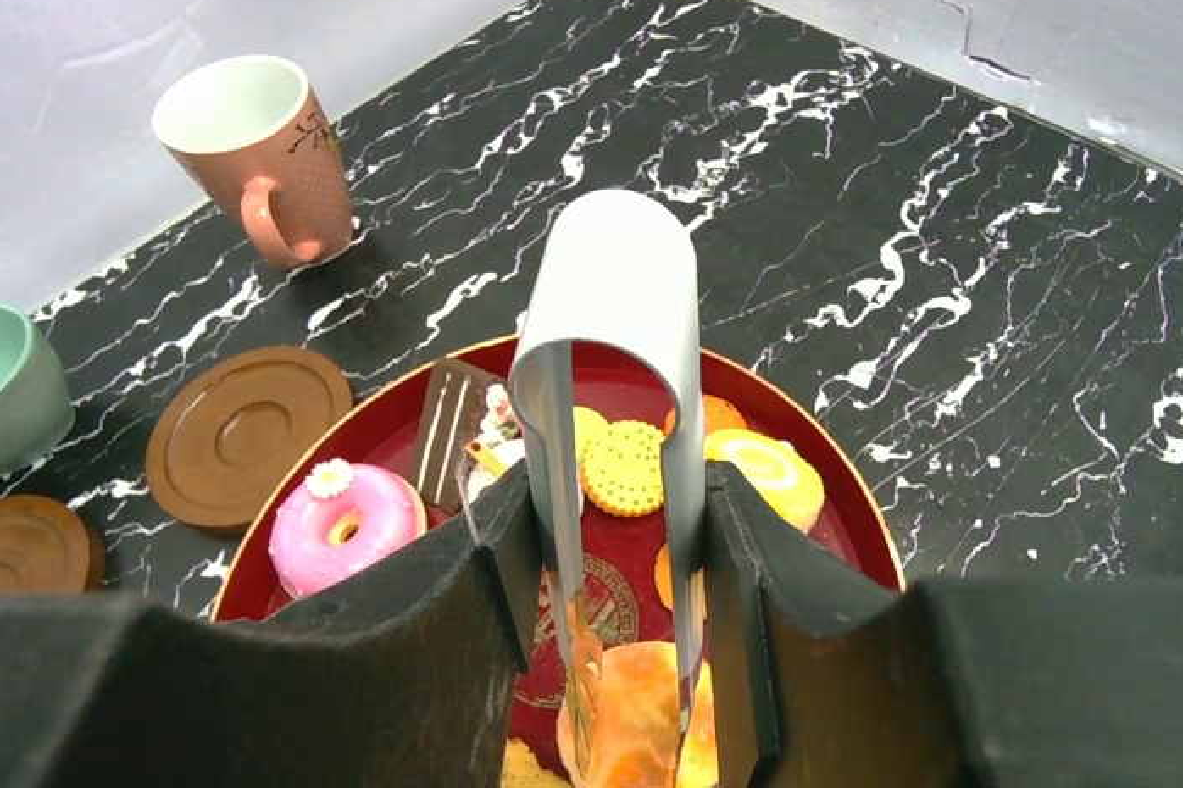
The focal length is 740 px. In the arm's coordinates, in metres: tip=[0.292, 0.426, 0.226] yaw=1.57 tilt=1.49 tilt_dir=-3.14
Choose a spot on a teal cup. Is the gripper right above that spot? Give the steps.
Teal cup: at (9, 416)
Where the gripper would land: (623, 475)
Gap right in the image ≈ -0.324 m
Gap up in the image ≈ 0.129 m
Image right, in the arm's axes = (cos(yaw), sin(yaw)) = (cos(1.57), sin(1.57)) = (0.001, 1.000)
Image up, in the arm's axes = (-sin(yaw), cos(yaw)) = (-1.000, 0.001)
Move = gap right · image right + gap up · image up = -0.324 · (0.001, 1.000) + 0.129 · (-1.000, 0.001) = (-0.129, -0.324) m
New position = tip + move = (0.292, 0.426) + (-0.129, -0.324) = (0.163, 0.102) m
Length of the move = √((-0.129)² + (-0.324)²) = 0.349 m
Lined up (within 0.02 m)? 0.349 ≥ 0.02, so no
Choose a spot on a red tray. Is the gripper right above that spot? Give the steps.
Red tray: at (617, 388)
Where the gripper would land: (623, 475)
Gap right in the image ≈ -0.027 m
Gap up in the image ≈ 0.157 m
Image right, in the arm's axes = (cos(yaw), sin(yaw)) = (cos(1.57), sin(1.57)) = (0.001, 1.000)
Image up, in the arm's axes = (-sin(yaw), cos(yaw)) = (-1.000, 0.001)
Move = gap right · image right + gap up · image up = -0.027 · (0.001, 1.000) + 0.157 · (-1.000, 0.001) = (-0.157, -0.027) m
New position = tip + move = (0.292, 0.426) + (-0.157, -0.027) = (0.135, 0.399) m
Length of the move = √((-0.157)² + (-0.027)²) = 0.159 m
Lined up (within 0.02 m)? 0.159 ≥ 0.02, so no
